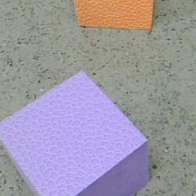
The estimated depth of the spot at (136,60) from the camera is 33 cm.
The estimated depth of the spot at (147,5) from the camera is 32 cm.
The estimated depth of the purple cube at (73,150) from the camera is 23 cm.
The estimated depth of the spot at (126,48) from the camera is 34 cm.
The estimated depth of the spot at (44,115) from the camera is 24 cm.
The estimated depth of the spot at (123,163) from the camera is 23 cm.
